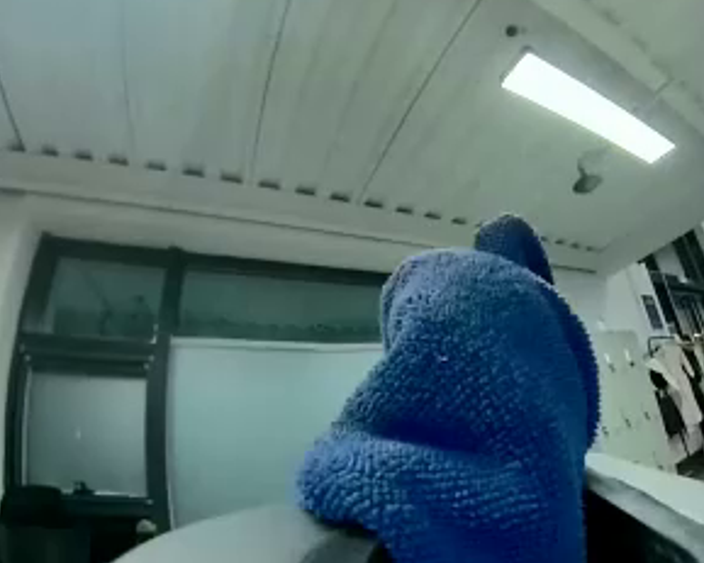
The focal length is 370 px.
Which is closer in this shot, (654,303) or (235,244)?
(235,244)

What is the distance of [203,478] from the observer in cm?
223.0

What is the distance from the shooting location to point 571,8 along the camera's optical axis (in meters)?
1.095

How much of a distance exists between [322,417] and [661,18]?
3.157 m

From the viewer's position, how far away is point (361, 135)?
2.177 m

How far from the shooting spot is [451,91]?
1.829 metres

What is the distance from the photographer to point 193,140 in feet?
7.341

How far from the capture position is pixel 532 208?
2.793 meters

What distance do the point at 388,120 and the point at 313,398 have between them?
1.852m

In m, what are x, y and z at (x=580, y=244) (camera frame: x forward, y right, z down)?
(3.348, 2.363, -0.400)

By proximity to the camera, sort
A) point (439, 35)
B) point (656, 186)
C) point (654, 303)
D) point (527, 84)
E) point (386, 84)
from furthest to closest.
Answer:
point (654, 303)
point (656, 186)
point (386, 84)
point (439, 35)
point (527, 84)

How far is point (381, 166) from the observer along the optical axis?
2.424 m

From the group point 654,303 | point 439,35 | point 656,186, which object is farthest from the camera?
point 654,303

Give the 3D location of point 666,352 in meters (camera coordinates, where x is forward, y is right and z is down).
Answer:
(2.795, 3.130, 0.801)

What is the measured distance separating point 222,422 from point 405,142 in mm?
2065

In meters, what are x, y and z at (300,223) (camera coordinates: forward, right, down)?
(2.632, -0.351, -0.389)

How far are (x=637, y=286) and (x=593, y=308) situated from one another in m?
1.134

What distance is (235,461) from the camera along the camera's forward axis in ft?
7.627

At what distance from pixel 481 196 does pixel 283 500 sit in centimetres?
250.6

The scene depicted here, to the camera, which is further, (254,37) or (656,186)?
(656,186)

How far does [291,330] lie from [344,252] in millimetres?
688

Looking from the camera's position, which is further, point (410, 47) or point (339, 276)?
point (339, 276)

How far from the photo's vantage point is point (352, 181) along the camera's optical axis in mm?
2584
